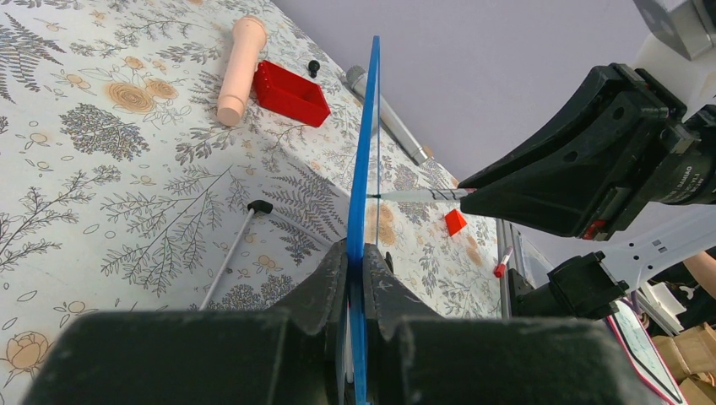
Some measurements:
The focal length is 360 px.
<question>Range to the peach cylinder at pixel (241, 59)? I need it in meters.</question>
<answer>0.452 m</answer>
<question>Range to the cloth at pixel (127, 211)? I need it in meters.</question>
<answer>0.269 m</answer>
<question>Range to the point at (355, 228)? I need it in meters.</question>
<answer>0.128 m</answer>
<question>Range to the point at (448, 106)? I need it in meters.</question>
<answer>0.776 m</answer>
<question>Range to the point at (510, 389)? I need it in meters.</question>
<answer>0.030 m</answer>
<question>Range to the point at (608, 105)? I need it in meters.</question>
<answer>0.220 m</answer>
